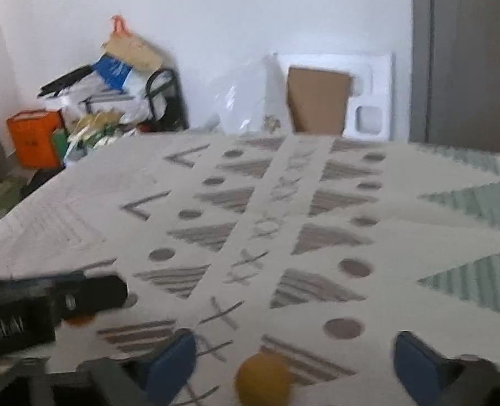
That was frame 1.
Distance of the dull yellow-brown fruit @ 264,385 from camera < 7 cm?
nope
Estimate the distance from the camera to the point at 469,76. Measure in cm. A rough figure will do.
Looks like 129 cm.
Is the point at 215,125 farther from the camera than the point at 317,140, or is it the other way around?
The point at 215,125, I'd say.
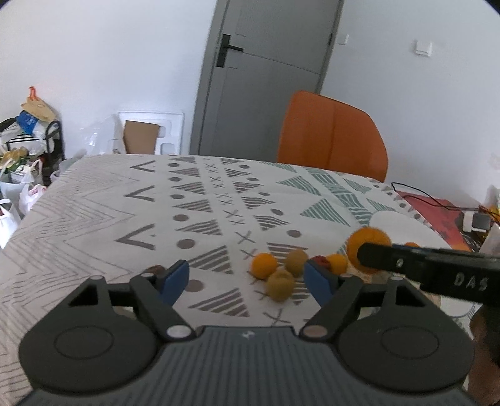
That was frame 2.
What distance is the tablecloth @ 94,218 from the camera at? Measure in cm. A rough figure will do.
About 22 cm.
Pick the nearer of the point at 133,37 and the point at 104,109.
The point at 133,37 is in front.
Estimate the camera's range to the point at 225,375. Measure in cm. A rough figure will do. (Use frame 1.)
Approximately 18 cm.
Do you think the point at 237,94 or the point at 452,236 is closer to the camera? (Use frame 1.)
Closer: the point at 452,236
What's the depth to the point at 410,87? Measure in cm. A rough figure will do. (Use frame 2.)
Maybe 82 cm.
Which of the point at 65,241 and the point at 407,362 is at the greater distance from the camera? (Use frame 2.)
I think the point at 65,241.
